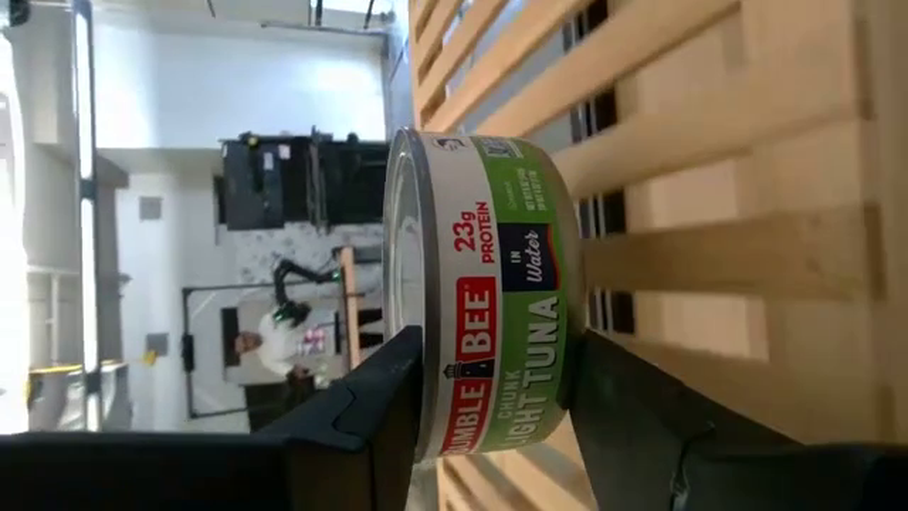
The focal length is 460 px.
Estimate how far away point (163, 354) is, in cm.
354.9
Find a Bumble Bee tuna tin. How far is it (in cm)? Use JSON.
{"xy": [484, 284], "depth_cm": 8.6}
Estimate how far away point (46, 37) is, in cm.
300.0
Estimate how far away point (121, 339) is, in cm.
346.0
